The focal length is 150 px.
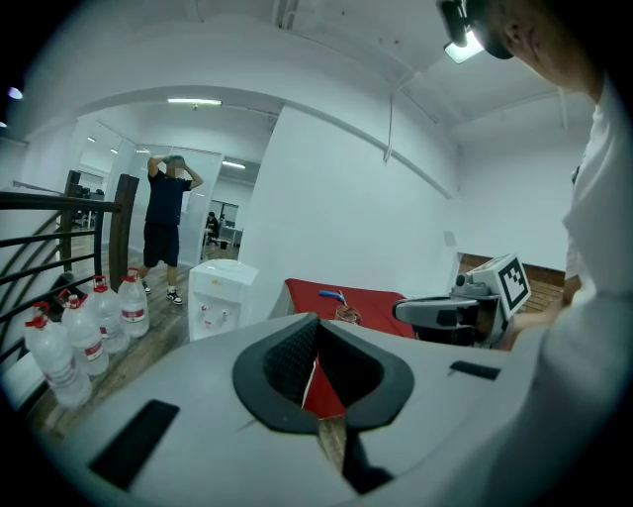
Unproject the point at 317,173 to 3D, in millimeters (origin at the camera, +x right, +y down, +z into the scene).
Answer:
(4, -620, 1099)

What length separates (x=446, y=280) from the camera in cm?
183.1

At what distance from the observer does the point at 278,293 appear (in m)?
1.142

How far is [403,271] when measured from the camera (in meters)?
1.515

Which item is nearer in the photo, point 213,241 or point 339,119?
point 339,119

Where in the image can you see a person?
(166, 223)

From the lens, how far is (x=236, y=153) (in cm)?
251.0

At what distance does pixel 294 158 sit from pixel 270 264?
83.4cm

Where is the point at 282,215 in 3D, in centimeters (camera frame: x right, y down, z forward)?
(-25.9, -27.3, 107.0)

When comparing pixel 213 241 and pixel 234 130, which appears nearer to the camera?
pixel 234 130

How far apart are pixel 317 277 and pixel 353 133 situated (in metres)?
1.340

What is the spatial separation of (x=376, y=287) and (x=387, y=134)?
61.53 inches

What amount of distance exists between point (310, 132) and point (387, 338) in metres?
1.414

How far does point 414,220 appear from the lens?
4.874ft

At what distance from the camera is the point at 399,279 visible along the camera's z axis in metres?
1.512

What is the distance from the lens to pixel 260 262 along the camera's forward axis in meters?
1.071

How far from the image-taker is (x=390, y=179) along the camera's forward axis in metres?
1.315

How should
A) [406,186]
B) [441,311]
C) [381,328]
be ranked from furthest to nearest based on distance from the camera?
[406,186] > [381,328] > [441,311]
